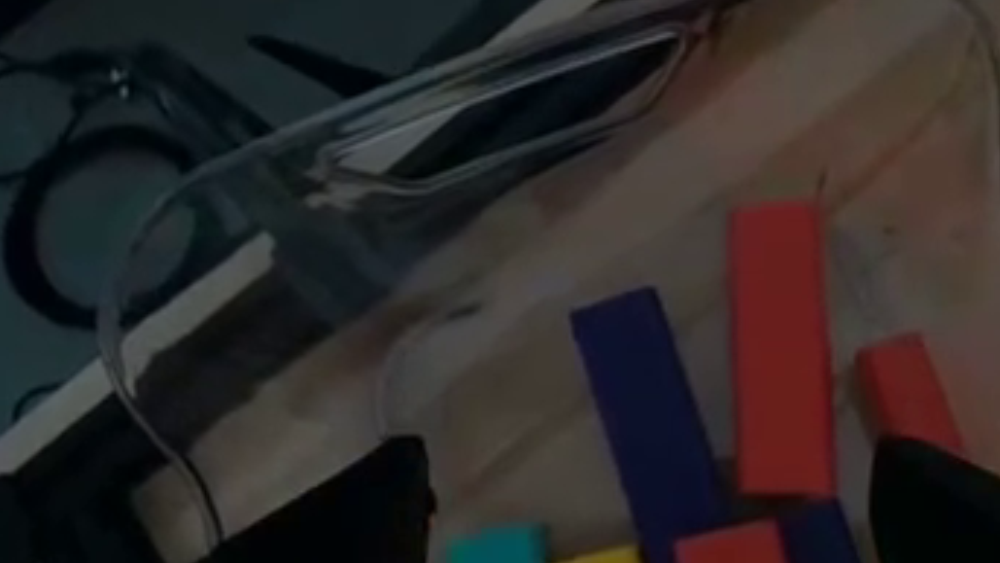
Where would you grab the red bar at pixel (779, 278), its right or left side, to pull it in toward the middle of the image? Answer in JSON.
Answer: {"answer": "left"}
Would the red bar have to move leftward in the picture to reach its centre? Answer in JSON.
Answer: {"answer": "yes"}
